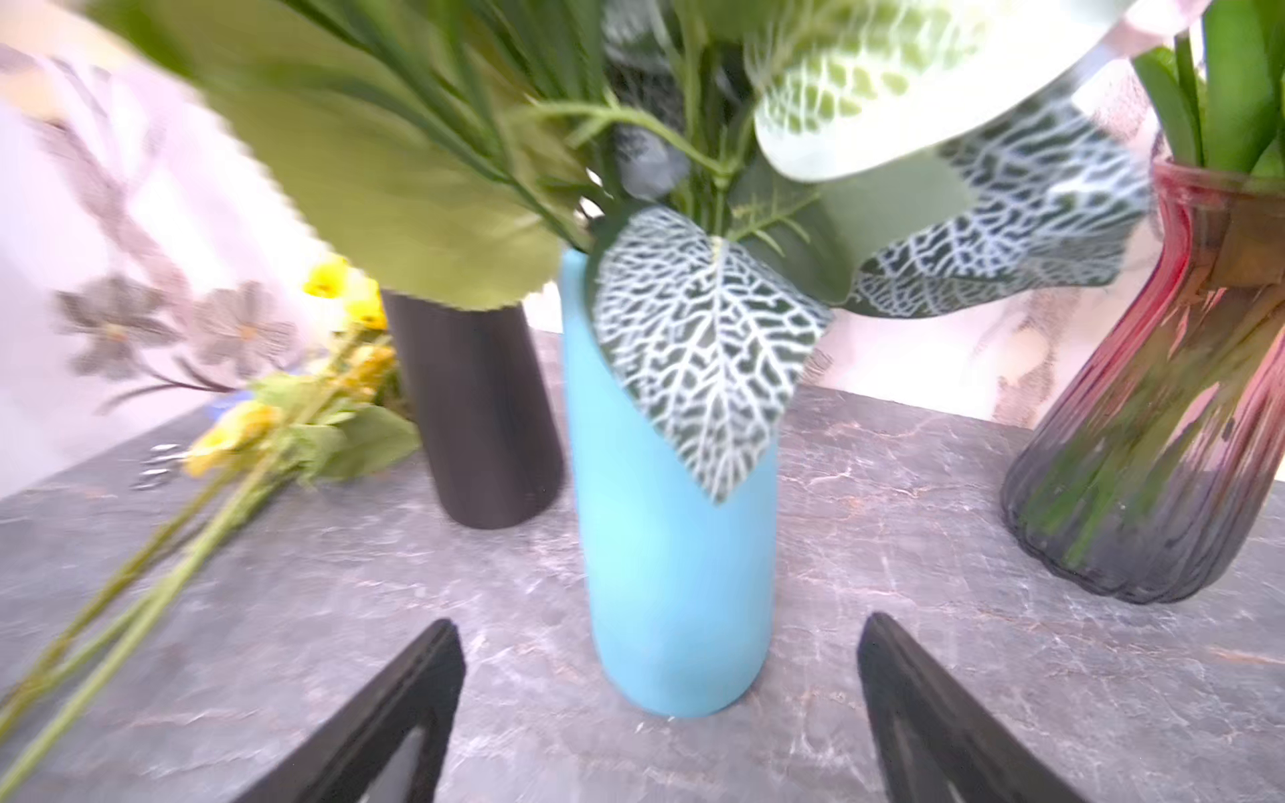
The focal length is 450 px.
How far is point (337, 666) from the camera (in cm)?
26.5
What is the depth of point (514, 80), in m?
0.103
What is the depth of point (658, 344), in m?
0.093
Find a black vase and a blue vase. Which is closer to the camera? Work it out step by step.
Black vase: at (466, 355), depth ≈ 26.0 cm
Blue vase: at (680, 556), depth ≈ 17.3 cm
Compare the depths: 17.3 < 26.0
Closer to the camera: blue vase
